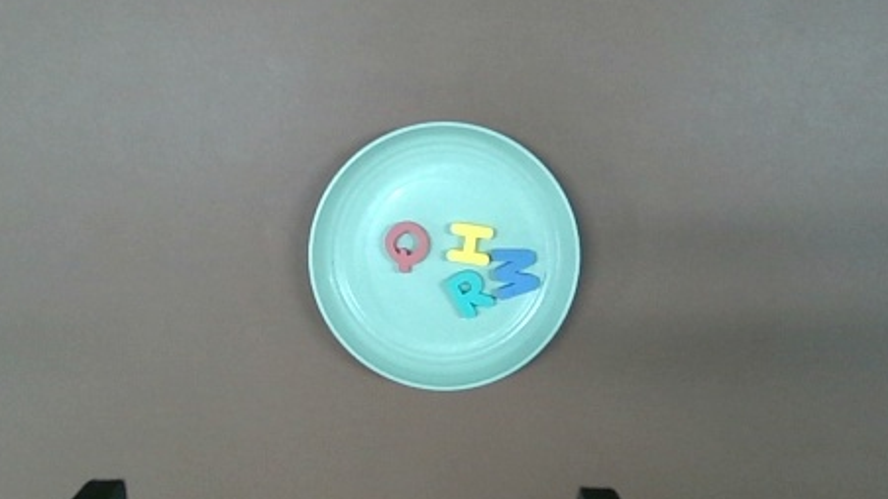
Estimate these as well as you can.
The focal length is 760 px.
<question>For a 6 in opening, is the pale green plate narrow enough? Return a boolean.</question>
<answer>False</answer>
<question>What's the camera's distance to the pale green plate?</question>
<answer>23.0 in.</answer>
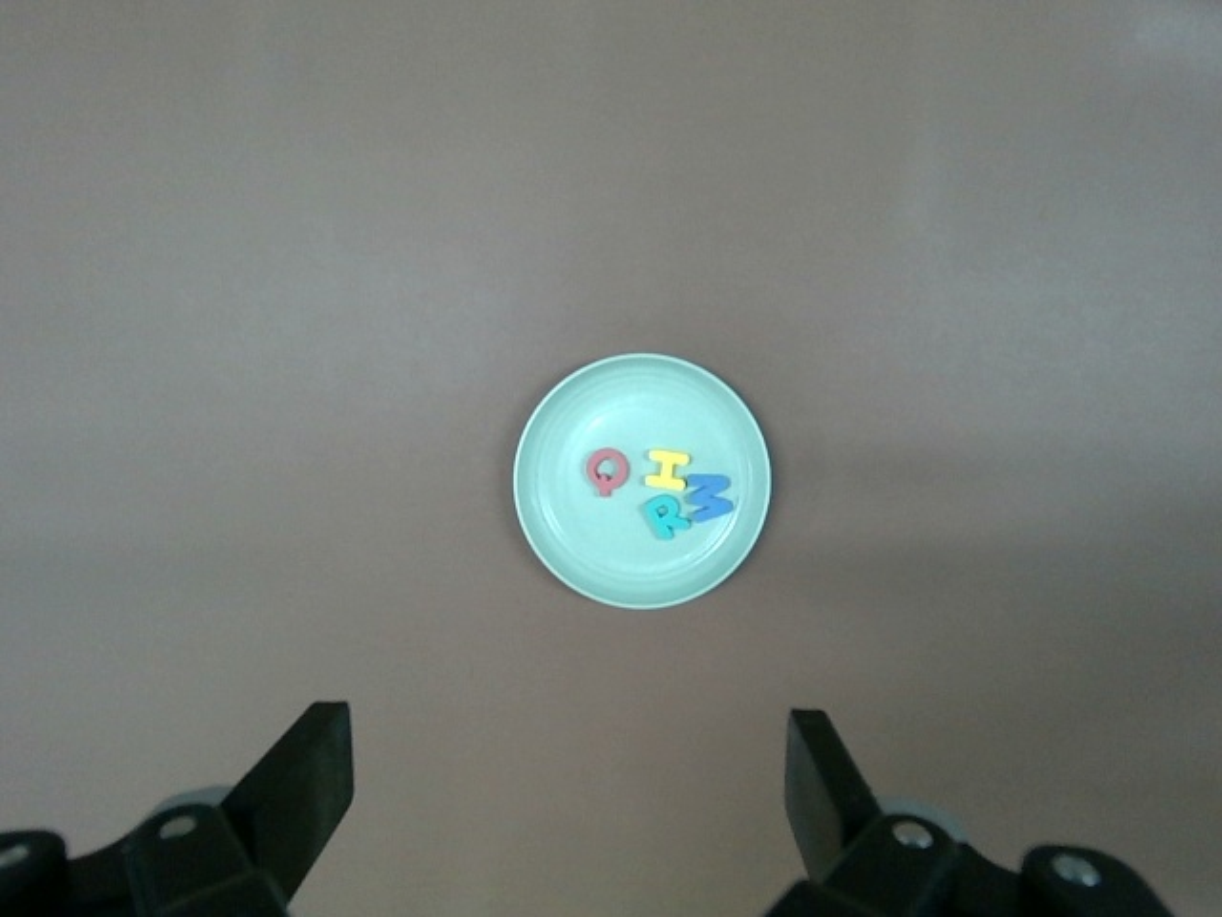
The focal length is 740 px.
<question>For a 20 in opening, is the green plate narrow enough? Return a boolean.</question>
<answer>True</answer>
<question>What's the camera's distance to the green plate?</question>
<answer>23.6 in.</answer>
